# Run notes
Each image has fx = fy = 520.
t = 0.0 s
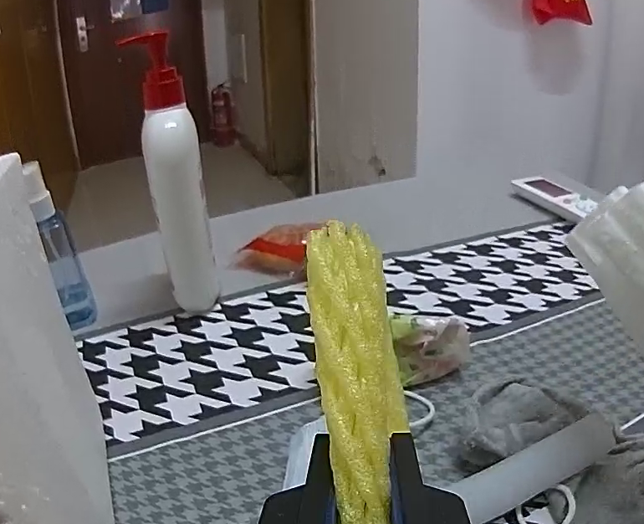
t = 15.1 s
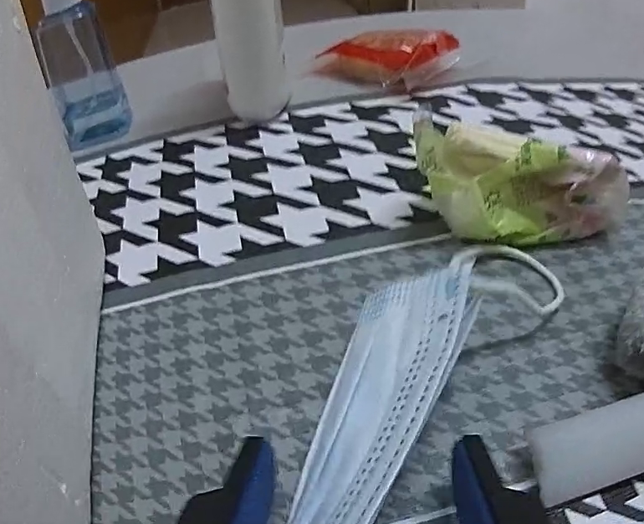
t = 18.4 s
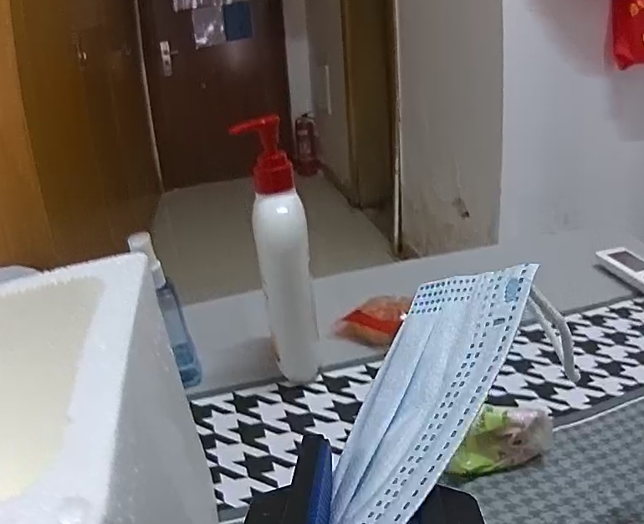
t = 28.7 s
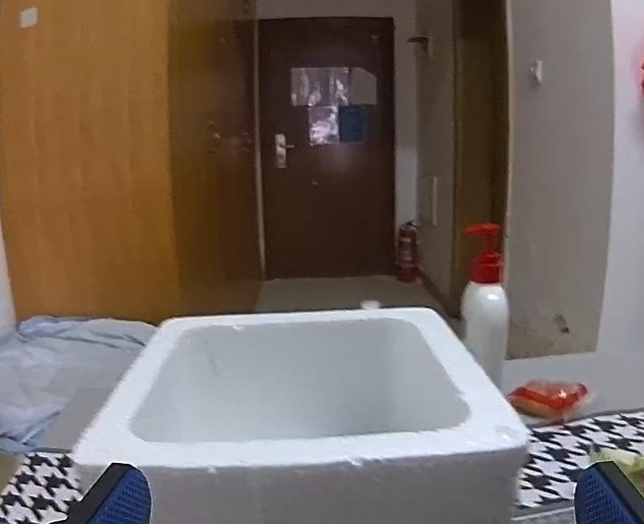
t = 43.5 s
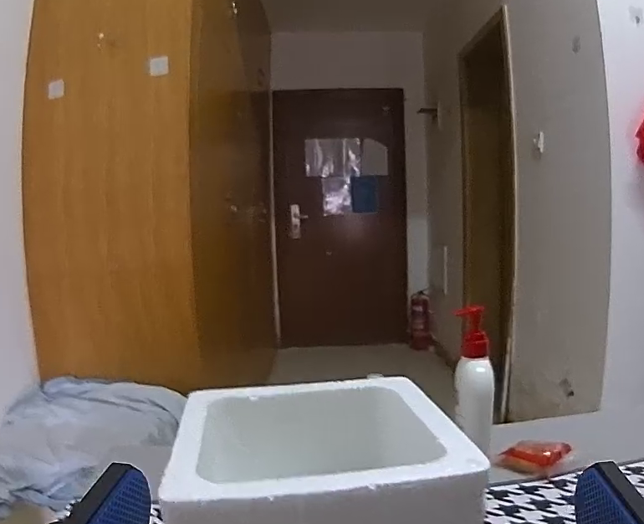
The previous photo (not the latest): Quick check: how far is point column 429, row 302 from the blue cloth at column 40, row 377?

About 2.61 m

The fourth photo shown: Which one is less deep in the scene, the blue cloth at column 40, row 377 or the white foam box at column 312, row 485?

The white foam box

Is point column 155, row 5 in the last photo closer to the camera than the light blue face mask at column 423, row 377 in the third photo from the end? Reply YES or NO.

NO

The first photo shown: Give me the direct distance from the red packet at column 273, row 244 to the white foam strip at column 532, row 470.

About 0.27 m

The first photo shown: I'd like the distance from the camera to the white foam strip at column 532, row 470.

About 0.20 m

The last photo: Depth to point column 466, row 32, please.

About 2.75 m

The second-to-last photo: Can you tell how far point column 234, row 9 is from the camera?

About 2.58 m

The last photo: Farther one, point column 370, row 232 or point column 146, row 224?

Point column 370, row 232

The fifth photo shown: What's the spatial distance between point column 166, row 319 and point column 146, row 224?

About 0.29 m

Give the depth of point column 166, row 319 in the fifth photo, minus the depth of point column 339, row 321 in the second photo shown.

1.34 m

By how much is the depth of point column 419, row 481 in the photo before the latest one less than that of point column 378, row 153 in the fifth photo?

3.79 m

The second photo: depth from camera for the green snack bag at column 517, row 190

About 0.18 m

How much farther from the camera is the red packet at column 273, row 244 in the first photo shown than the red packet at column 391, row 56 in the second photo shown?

0.12 m

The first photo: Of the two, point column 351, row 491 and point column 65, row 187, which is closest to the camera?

Point column 351, row 491

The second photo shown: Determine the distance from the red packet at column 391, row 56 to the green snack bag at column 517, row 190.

About 0.15 m

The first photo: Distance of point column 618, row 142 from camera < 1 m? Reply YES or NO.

NO

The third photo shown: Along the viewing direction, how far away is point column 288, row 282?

About 0.36 m

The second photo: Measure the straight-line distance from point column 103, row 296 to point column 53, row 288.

About 0.05 m

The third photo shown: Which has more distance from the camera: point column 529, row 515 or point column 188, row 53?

Point column 188, row 53

